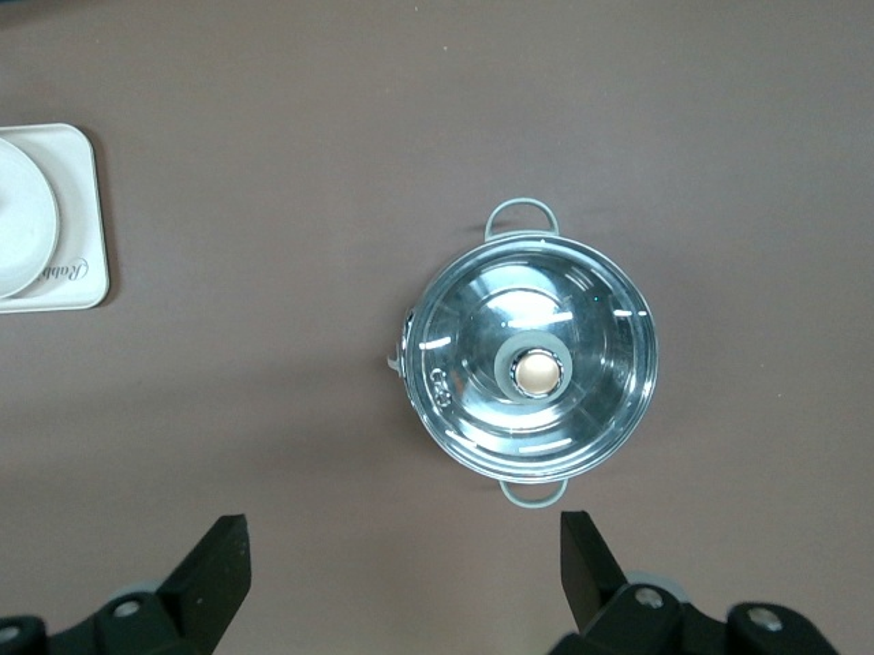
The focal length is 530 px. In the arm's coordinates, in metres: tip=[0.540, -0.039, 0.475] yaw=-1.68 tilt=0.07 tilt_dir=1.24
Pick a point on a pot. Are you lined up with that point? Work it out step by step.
Pot: at (526, 362)
Spot straight below the gripper: (452, 344)
Offset right in the image ~ 0.067 m
Offset up in the image ~ 0.001 m
Image right, in the arm's axes = (cos(yaw), sin(yaw)) = (cos(-1.68), sin(-1.68)) = (-0.109, -0.994)
Image up, in the arm's axes = (-sin(yaw), cos(yaw)) = (0.994, -0.109)
Move = offset right * image right + offset up * image up = 0.067 * (-0.109, -0.994) + 0.001 * (0.994, -0.109) = (-0.006, -0.067) m
Target = tip + move = (0.540, -0.039) + (-0.006, -0.067) = (0.534, -0.106) m
Distance to move = sqrt((-0.006)**2 + (-0.067)**2) = 0.067 m
Lined up (within 0.02 m)? 0.067 >= 0.02, so no
